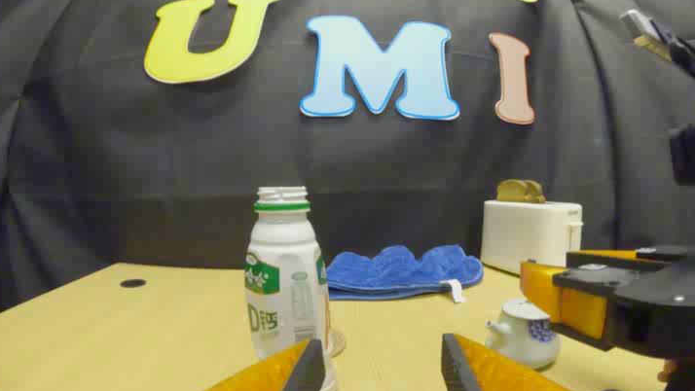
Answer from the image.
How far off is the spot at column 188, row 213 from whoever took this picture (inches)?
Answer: roughly 25.6 in
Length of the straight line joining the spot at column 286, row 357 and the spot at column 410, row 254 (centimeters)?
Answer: roughly 52.6 cm
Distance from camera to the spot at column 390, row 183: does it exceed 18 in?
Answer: yes
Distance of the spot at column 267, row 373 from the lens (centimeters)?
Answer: roughly 10.7 cm
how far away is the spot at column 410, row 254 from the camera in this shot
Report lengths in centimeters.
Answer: roughly 62.2 cm
